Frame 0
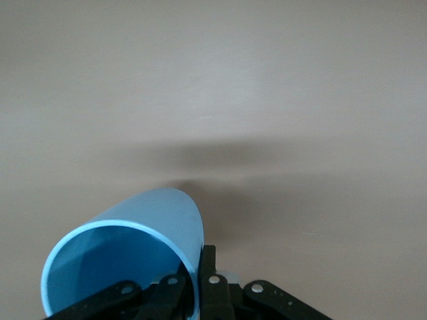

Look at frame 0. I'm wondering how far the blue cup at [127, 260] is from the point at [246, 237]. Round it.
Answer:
16 centimeters
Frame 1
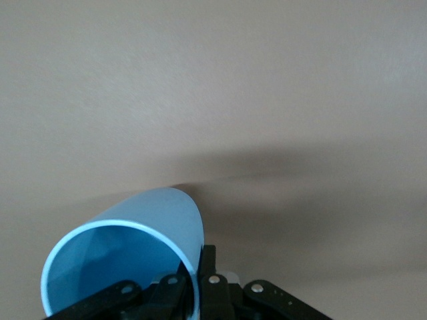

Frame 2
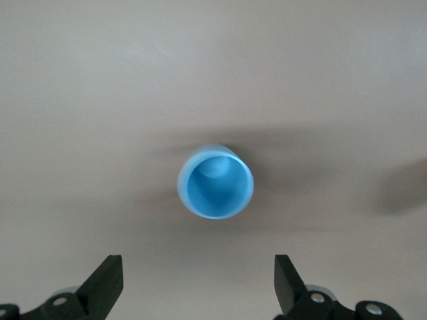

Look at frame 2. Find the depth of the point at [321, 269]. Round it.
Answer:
46 centimeters
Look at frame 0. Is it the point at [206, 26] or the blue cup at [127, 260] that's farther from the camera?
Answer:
the point at [206, 26]
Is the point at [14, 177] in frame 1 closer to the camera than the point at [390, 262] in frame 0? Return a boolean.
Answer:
true
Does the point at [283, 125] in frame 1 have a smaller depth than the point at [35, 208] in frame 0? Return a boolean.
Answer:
true
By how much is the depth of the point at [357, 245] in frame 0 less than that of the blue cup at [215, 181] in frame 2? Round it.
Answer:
8 centimeters
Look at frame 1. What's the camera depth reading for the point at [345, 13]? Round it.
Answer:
24 centimeters
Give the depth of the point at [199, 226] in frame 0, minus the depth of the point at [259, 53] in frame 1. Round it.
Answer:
-5 centimeters
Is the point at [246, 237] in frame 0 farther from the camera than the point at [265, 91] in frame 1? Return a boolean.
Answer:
true
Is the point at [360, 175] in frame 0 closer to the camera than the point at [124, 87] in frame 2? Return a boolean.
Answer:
true
